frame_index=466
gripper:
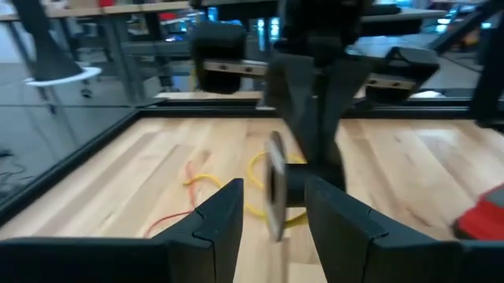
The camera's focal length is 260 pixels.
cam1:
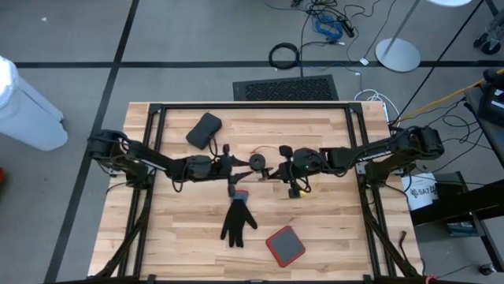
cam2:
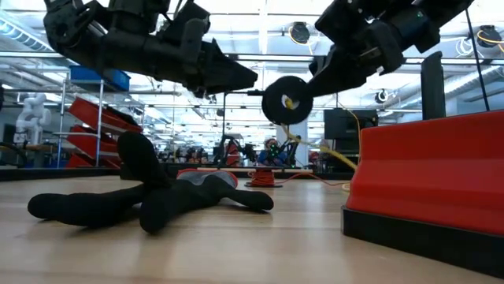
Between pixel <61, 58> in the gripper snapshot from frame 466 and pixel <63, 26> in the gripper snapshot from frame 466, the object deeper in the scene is pixel <63, 26> in the gripper snapshot from frame 466.
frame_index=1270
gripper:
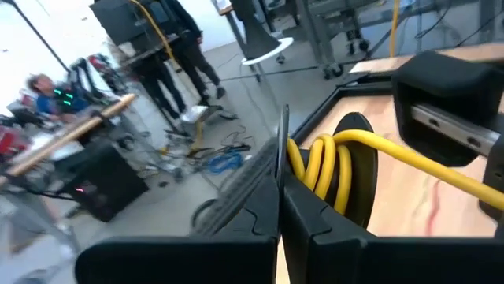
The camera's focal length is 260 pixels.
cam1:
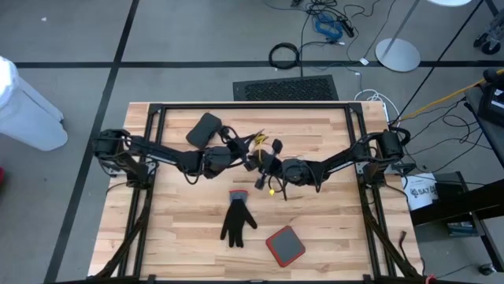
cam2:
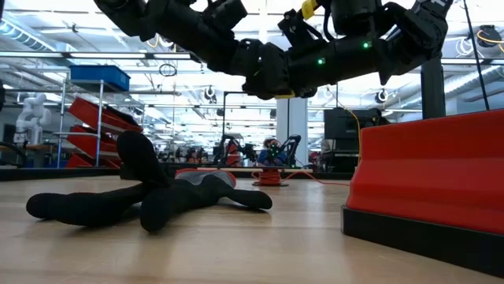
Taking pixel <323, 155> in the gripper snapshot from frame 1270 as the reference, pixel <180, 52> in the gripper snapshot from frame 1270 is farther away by 8.0 feet.
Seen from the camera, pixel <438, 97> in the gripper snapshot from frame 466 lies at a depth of 1.8 feet.
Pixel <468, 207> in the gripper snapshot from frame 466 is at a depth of 1.0 feet.
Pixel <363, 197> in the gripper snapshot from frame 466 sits 1.1 feet from the camera.
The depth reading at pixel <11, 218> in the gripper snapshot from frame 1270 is 10.2 feet.
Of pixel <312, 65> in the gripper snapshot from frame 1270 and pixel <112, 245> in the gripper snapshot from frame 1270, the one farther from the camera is pixel <312, 65> in the gripper snapshot from frame 1270.
